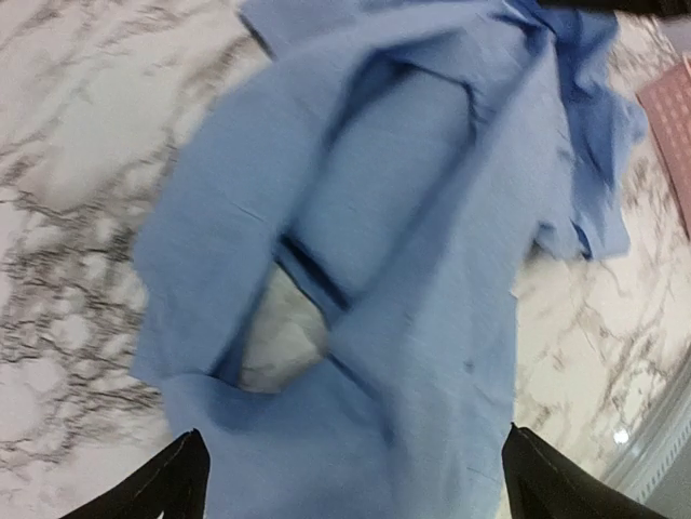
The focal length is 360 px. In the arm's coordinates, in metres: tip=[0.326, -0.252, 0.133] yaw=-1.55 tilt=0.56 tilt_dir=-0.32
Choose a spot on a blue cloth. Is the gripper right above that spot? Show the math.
Blue cloth: pixel (416, 140)
Going straight down, the gripper lands at: (319, 381)
Offset right in the image ~ 0.047 m
Offset up in the image ~ 0.122 m
Image right, in the arm's axes = (cos(yaw), sin(yaw)) = (cos(-1.55), sin(-1.55)) = (0.021, -1.000)
Image up, in the arm's axes = (-sin(yaw), cos(yaw)) = (1.000, 0.021)
Move = offset right * image right + offset up * image up = 0.047 * (0.021, -1.000) + 0.122 * (1.000, 0.021) = (0.123, -0.044) m
Target = tip + move = (0.326, -0.252) + (0.123, -0.044) = (0.449, -0.296) m
Length of the move = sqrt(0.123**2 + (-0.044)**2) = 0.131 m
Lined up (within 0.02 m)? 0.131 >= 0.02, so no
